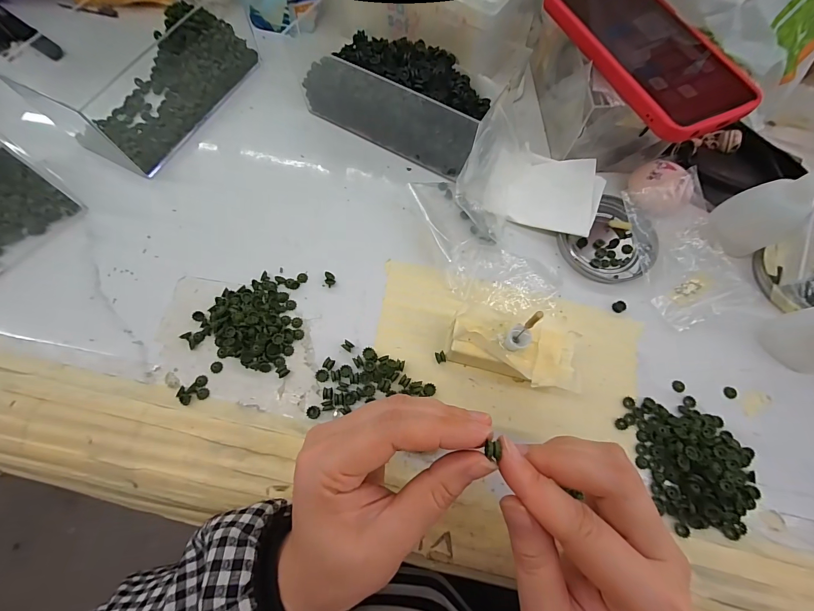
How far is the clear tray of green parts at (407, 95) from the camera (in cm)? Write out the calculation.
Edges: (311, 64), (473, 143)
Real size ≈ 15.9 cm
Size in pixels = √((473 − 311)² + (143 − 64)²) = 180 px
Focal length ≈ 350 px
Distance from the camera = focal length × real size / size in pixels = 350 × 15.9 / 180 = 30.9 cm
